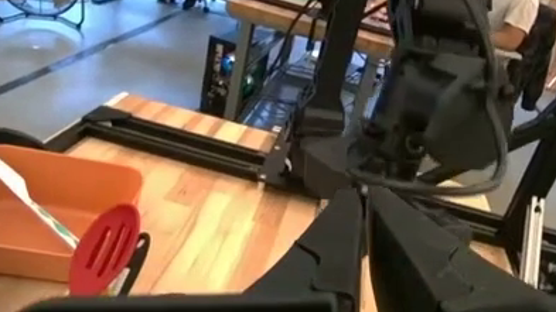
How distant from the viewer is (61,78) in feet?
9.617

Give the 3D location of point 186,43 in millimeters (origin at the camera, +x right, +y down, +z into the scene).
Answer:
(-764, -955, 3904)

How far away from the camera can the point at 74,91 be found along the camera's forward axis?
9.240ft

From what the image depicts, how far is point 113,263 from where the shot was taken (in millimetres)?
406

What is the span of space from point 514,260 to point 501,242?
0.036 m

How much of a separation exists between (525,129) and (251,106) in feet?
6.507

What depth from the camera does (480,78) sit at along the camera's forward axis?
1.009 ft

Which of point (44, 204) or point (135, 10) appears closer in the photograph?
point (44, 204)

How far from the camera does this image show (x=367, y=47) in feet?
6.324

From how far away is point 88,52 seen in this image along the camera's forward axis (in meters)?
3.366

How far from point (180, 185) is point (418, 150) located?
45.0 cm

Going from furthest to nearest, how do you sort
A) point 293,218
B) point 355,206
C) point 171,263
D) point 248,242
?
point 293,218, point 248,242, point 171,263, point 355,206

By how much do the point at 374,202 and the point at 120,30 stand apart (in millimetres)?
4137

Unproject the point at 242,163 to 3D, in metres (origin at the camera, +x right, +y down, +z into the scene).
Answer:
(-0.058, 0.011, 0.799)

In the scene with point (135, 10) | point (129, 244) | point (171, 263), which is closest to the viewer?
point (129, 244)

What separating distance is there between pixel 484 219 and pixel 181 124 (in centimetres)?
58.1

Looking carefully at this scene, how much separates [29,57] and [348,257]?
11.494 ft

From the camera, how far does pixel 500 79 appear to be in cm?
30.9

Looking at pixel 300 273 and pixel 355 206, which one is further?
pixel 355 206

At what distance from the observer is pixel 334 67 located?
2.116 feet

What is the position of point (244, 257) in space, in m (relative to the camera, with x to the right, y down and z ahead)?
(-0.043, 0.133, 0.620)

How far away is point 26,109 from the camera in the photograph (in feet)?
8.339

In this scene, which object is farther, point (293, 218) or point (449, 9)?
point (293, 218)
